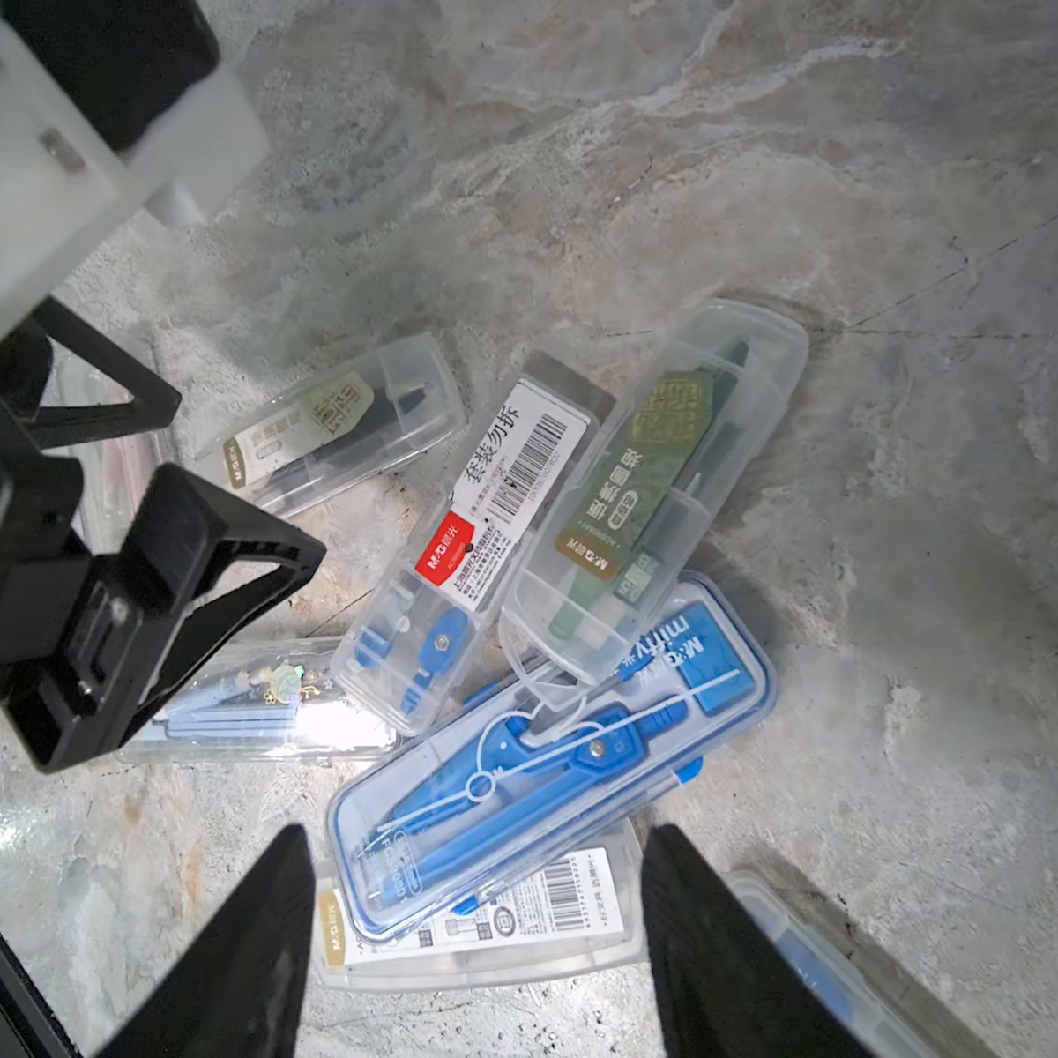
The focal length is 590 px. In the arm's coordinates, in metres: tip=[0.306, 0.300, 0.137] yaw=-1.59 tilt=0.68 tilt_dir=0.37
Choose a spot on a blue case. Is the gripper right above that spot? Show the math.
Blue case: pixel (495, 791)
Spot straight below the gripper: (561, 738)
Offset right in the image ≈ -0.023 m
Offset up in the image ≈ -0.017 m
Image right, in the arm's axes = (cos(yaw), sin(yaw)) = (cos(-1.59), sin(-1.59)) = (-0.019, -1.000)
Image up, in the arm's axes = (-sin(yaw), cos(yaw)) = (1.000, -0.019)
Move = offset right * image right + offset up * image up = -0.023 * (-0.019, -1.000) + (-0.017) * (1.000, -0.019) = (-0.017, 0.023) m
New position = tip + move = (0.306, 0.300) + (-0.017, 0.023) = (0.289, 0.323) m
Distance to move = sqrt((-0.017)^2 + 0.023^2) = 0.029 m
Lined up (within 0.02 m)? 0.029 >= 0.02, so no
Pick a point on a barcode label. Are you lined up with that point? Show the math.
Barcode label: pixel (519, 457)
Spot straight below the gripper: (561, 738)
Offset right in the image ≈ -0.013 m
Offset up in the image ≈ 0.091 m
Image right, in the arm's axes = (cos(yaw), sin(yaw)) = (cos(-1.59), sin(-1.59)) = (-0.019, -1.000)
Image up, in the arm's axes = (-sin(yaw), cos(yaw)) = (1.000, -0.019)
Move = offset right * image right + offset up * image up = -0.013 * (-0.019, -1.000) + 0.091 * (1.000, -0.019) = (0.091, 0.011) m
New position = tip + move = (0.306, 0.300) + (0.091, 0.011) = (0.397, 0.311) m
Distance to move = sqrt(0.091^2 + 0.011^2) = 0.092 m
Lined up (within 0.02 m)? 0.092 >= 0.02, so no
